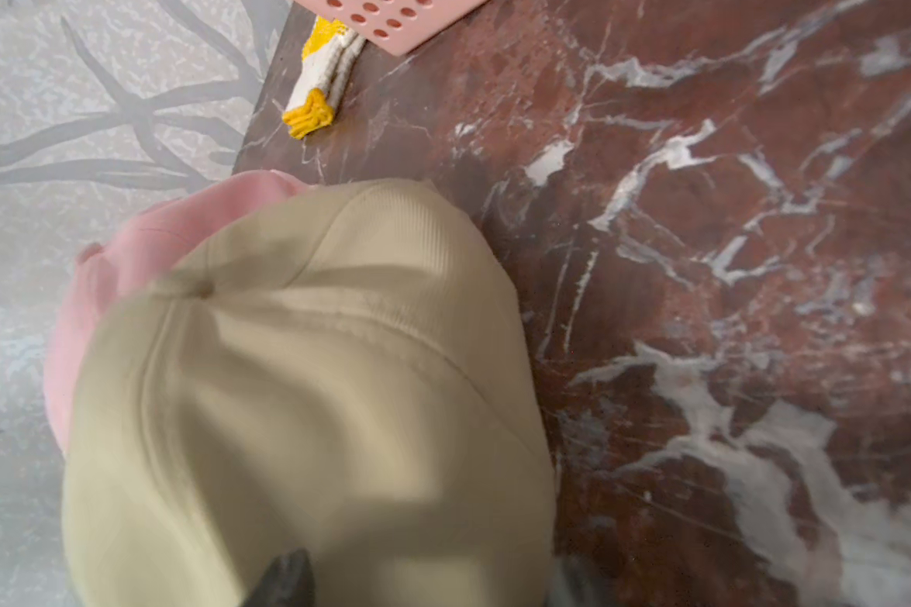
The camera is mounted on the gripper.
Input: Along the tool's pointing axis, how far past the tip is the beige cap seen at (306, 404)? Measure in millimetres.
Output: 25 mm.
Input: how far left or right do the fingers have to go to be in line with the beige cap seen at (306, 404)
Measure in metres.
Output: 0.026 m to the left.
